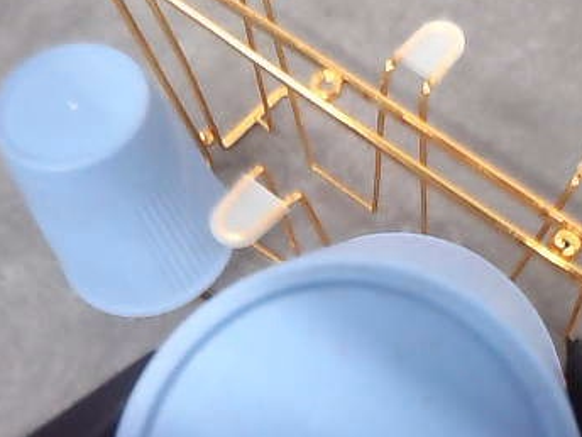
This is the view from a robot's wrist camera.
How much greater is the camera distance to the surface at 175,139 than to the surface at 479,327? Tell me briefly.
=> 0.222 m behind.
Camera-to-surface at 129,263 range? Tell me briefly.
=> About 0.326 m.
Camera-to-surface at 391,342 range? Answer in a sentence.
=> It's about 0.088 m away.
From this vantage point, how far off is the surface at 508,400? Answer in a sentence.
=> The surface at 508,400 sits about 0.085 m away.
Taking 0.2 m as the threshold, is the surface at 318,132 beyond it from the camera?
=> yes
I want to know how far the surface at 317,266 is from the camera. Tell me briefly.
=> Estimated at 0.090 m.
